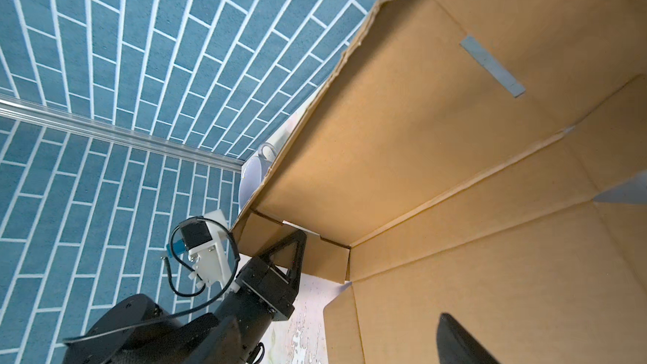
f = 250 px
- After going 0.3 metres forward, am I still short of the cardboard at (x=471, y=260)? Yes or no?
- No.
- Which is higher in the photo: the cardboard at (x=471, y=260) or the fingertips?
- The cardboard at (x=471, y=260) is higher in the photo.
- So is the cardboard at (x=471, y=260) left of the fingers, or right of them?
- My answer: right.
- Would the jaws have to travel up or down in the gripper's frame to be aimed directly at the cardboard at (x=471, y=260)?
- It's down in the gripper's frame.
